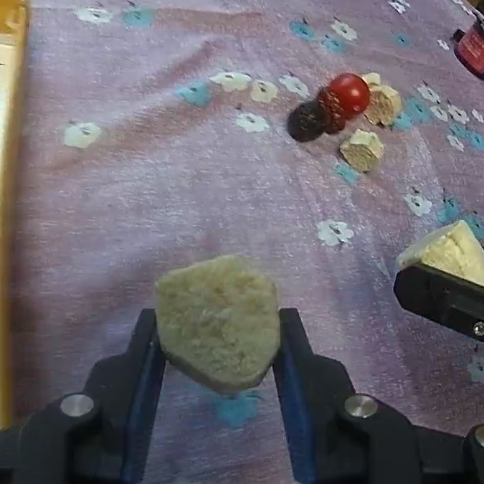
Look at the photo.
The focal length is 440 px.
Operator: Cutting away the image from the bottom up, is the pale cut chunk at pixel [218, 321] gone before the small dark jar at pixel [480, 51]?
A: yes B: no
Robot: A: yes
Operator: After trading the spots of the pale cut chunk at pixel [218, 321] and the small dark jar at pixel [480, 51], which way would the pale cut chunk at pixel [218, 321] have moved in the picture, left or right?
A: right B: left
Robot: A: right
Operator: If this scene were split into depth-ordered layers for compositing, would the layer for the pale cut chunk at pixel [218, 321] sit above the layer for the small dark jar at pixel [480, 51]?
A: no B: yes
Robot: B: yes
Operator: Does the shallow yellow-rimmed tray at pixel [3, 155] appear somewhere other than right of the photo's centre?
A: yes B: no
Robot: A: yes
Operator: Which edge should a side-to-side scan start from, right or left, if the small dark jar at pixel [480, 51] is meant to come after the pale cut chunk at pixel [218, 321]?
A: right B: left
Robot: B: left
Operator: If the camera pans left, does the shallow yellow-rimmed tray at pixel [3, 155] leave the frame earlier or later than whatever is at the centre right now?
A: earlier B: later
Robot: B: later
